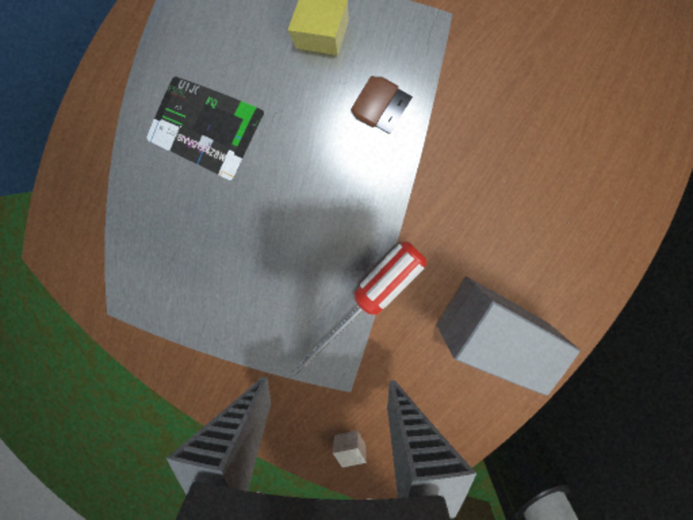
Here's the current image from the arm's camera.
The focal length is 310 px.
Q1. Give an estimate of the distance between the block at x=504, y=339 and the surface at x=230, y=186. A rough figure will do.
A1. They're about 8 inches apart.

Q2. Give an estimate of the distance between the card at x=205, y=126 and the surface at x=130, y=87. A rough figure will do.
A2. They're about 4 inches apart.

Q3. Give an estimate of the distance between the cube at x=349, y=448 and the surface at x=399, y=359. A rough figure will do.
A3. They're about 4 inches apart.

Q4. Give an estimate of the distance between the plug at x=381, y=103 and the screwdriver at x=378, y=290. A rough figure will do.
A4. They're about 5 inches apart.

Q5. Give an estimate of the distance between the surface at x=118, y=439 and the surface at x=536, y=133. A rough figure will do.
A5. They're about 78 inches apart.

Q6. Give an estimate of the distance between the surface at x=404, y=50 and the surface at x=175, y=156. A rough figure will do.
A6. They're about 7 inches apart.

Q7. What's the range from the camera to the cube at x=349, y=448? A rough figure will do.
A7. It's about 9 inches away.

